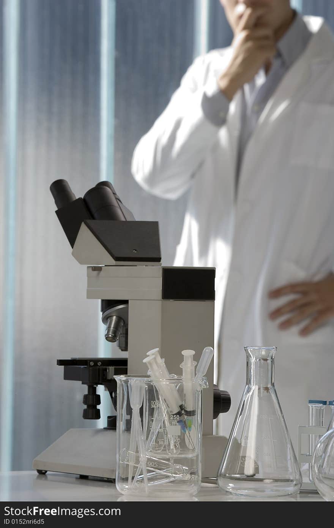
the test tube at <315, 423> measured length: 8.6 cm.
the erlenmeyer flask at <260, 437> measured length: 14.6 cm.
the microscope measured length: 33.2 cm.
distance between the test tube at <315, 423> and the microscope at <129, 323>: 22.9 cm.
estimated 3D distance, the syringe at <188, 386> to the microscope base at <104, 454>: 15.8 cm.
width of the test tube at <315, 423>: 1.5 cm.
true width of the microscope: 18.1 cm.
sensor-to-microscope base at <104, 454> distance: 100.2 cm.
